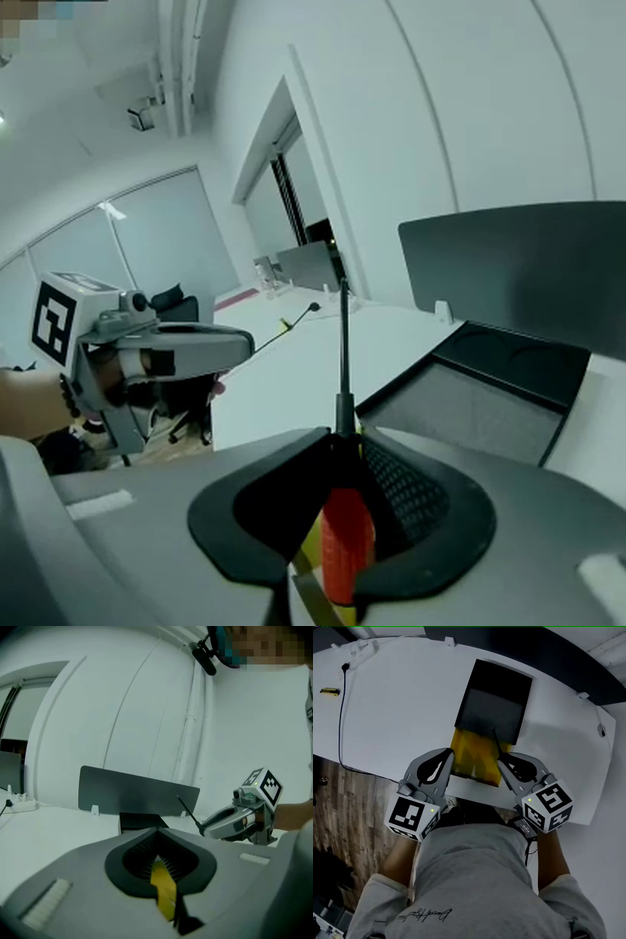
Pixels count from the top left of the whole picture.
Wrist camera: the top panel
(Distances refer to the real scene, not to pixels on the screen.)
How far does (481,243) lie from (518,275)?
0.290 ft

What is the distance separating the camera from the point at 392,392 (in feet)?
0.961

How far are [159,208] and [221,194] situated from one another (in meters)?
0.773

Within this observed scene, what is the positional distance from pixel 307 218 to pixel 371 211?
921mm

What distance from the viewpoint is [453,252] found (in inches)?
16.08

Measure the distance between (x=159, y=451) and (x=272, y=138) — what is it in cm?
254.4

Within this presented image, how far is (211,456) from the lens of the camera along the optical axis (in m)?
0.073

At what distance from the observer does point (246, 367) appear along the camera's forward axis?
68.5 centimetres

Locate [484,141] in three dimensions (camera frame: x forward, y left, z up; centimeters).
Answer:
(33.1, -34.4, 36.4)

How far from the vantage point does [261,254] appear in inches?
112.69

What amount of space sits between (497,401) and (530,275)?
235 mm

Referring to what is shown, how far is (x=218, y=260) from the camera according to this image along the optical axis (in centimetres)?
277.7

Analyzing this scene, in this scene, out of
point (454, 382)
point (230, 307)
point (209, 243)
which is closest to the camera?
point (454, 382)

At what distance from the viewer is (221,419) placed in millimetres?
486

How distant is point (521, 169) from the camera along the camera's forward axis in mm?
295

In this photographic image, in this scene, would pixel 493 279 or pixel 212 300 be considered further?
pixel 212 300

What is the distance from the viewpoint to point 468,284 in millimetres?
408

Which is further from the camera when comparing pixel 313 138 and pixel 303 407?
pixel 313 138

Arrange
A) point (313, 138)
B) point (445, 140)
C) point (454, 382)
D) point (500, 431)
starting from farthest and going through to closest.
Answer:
1. point (313, 138)
2. point (445, 140)
3. point (454, 382)
4. point (500, 431)

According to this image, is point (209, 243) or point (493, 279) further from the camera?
point (209, 243)

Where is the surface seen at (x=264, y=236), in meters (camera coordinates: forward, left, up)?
(2.438, 0.531, 0.833)

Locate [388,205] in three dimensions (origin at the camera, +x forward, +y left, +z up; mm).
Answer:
(660, -231, 343)

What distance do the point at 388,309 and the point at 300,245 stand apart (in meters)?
1.223
